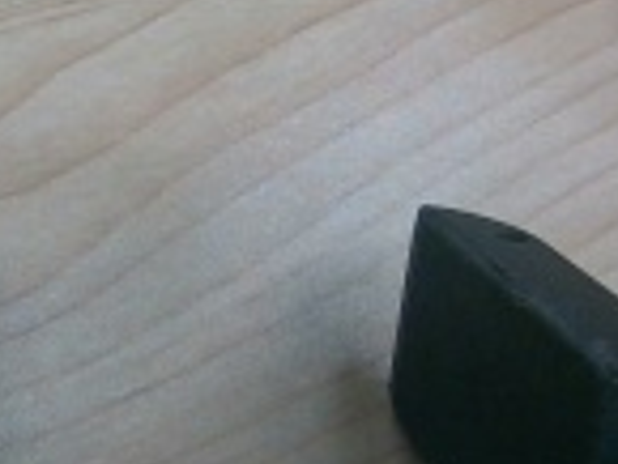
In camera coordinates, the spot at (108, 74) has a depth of 0.127 meters.
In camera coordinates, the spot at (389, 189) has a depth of 0.128 meters.
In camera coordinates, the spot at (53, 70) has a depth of 0.125 meters.
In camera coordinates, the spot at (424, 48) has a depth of 0.141 meters.
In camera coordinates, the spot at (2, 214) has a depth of 0.113 meters.
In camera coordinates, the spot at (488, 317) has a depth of 0.083 meters.
